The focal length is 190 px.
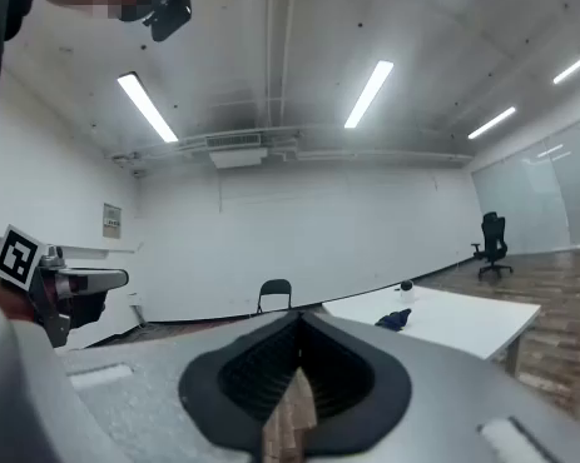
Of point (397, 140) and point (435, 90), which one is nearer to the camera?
point (435, 90)

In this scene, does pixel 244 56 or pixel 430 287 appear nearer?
pixel 244 56

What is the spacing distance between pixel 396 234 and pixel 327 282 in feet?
5.543

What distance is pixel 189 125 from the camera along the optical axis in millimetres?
2605

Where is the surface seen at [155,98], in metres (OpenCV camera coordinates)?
(-1.816, -1.751, 1.912)

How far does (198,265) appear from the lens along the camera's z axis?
3109 mm

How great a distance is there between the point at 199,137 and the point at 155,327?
3.255 m

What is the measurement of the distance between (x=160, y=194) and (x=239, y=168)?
1571mm

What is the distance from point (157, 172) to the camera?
3.148 meters

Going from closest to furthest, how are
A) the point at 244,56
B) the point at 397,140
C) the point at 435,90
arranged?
the point at 244,56, the point at 435,90, the point at 397,140

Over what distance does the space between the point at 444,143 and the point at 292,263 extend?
4613 millimetres

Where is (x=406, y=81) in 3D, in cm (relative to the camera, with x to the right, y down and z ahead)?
(189.7, -245.5, 227.6)

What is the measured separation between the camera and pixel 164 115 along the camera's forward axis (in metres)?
2.255

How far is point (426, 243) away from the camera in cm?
349.8

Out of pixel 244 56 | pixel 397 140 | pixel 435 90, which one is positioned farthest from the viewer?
pixel 397 140

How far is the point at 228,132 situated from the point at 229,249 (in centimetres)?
186.7

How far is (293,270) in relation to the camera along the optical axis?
3.261m

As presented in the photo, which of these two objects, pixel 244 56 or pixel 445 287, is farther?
pixel 445 287

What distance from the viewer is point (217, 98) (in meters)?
2.195

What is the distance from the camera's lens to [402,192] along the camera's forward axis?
3570mm

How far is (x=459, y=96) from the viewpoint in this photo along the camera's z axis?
7.994 feet

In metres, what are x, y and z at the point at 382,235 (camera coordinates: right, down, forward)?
(1.801, 0.096, 3.456)

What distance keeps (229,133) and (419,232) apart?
13.032 feet
